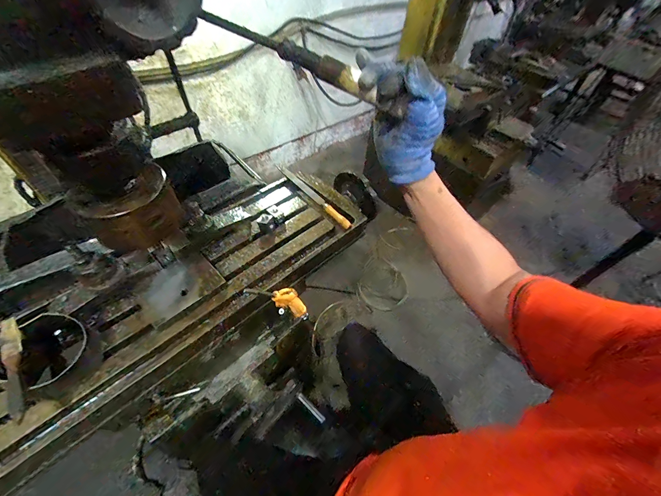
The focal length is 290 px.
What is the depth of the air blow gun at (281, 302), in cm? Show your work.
Edges: (244, 289), (304, 318)
Actual span ≈ 13.2 cm
Span in the image = sqrt((304 - 244)^2 + (318 - 289)^2) = 67 px
Depth = focal length * actual span / span in the image = 290 * 13.2 / 67 = 57.1 cm
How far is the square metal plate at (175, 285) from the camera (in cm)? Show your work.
Edges: (142, 313), (213, 266)
Actual span ≈ 15.1 cm
Span in the image = sqrt((213 - 142)^2 + (313 - 266)^2) = 85 px
Depth = focal length * actual span / span in the image = 290 * 15.1 / 85 = 51.5 cm
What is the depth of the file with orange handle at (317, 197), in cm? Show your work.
Edges: (281, 166), (349, 228)
Actual span ≈ 22.3 cm
Span in the image = sqrt((349 - 281)^2 + (228 - 166)^2) = 92 px
Depth = focal length * actual span / span in the image = 290 * 22.3 / 92 = 70.3 cm
